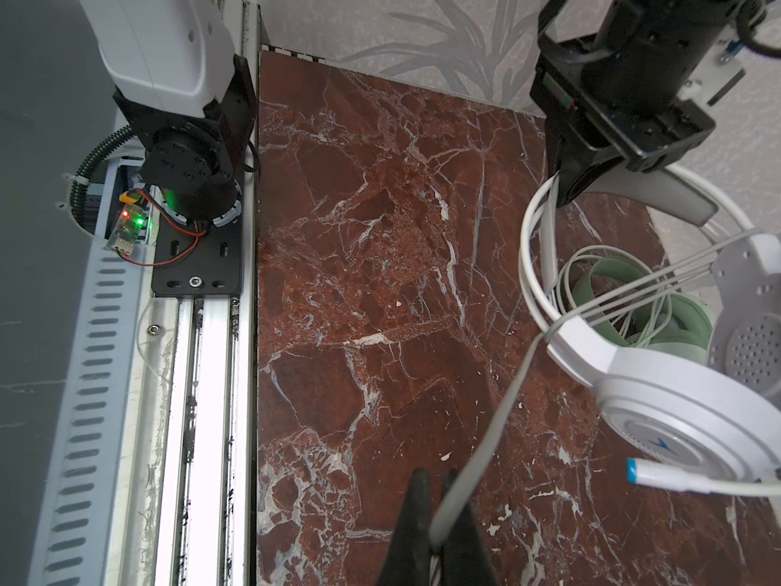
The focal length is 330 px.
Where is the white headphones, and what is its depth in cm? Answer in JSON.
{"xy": [724, 420], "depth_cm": 17.0}
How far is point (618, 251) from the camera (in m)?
0.519
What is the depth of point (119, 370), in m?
0.276
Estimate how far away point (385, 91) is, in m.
0.510
